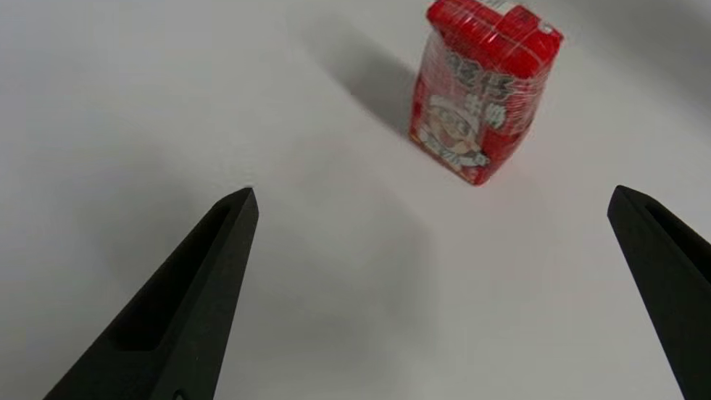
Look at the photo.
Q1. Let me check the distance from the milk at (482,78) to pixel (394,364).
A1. 12.8 centimeters.

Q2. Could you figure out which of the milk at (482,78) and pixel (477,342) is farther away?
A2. Pixel (477,342).

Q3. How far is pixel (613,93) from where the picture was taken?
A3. 25.3 centimeters.

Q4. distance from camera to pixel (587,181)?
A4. 23.2 centimeters.

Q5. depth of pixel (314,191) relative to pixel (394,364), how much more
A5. 4.0 centimeters.

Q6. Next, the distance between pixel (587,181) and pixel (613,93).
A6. 6.0 centimeters.

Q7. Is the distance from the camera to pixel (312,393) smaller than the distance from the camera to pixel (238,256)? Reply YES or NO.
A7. NO.

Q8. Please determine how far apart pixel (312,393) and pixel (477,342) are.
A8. 7.8 centimeters.

